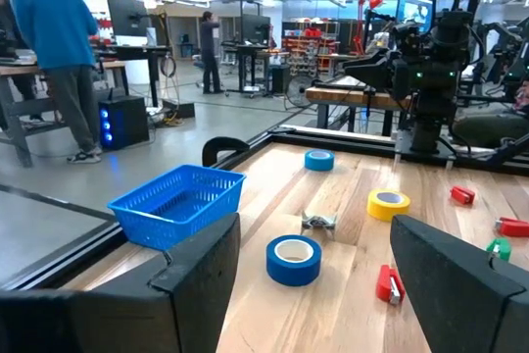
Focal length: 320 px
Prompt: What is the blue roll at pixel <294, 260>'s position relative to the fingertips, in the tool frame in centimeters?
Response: 0.6 cm left, 15.1 cm down and 20.9 cm forward

